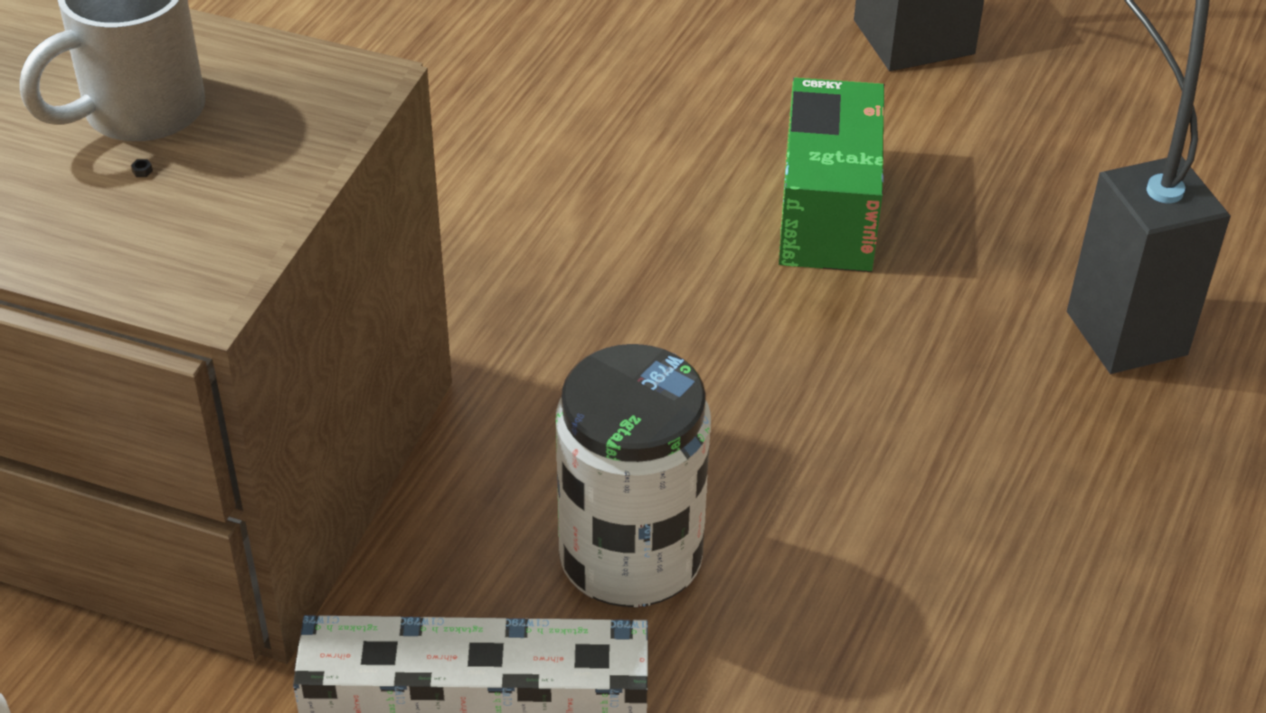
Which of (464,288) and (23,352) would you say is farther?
(464,288)

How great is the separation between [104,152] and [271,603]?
0.872ft

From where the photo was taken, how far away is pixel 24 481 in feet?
3.529

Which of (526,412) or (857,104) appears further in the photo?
(857,104)

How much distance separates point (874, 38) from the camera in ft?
5.080

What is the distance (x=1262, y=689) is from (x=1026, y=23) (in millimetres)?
650

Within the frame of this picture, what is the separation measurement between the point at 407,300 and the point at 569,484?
15.9 centimetres

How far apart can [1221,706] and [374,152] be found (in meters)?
0.575

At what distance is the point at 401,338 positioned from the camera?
1181 millimetres

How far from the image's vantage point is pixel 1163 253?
4.050 ft

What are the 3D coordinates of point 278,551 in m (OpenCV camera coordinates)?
(-0.196, 0.108, 1.079)

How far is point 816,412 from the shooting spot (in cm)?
128.1

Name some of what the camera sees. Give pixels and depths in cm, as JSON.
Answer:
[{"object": "nut", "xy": [141, 167], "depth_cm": 104.6}, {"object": "box", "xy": [470, 665], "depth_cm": 109.3}]

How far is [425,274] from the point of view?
1194 mm

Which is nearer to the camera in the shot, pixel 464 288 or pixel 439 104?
pixel 464 288

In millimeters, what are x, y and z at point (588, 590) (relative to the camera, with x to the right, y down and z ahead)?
(-27, 139, 1162)

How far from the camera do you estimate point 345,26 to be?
61.86 inches

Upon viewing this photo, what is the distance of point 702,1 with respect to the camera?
1602mm
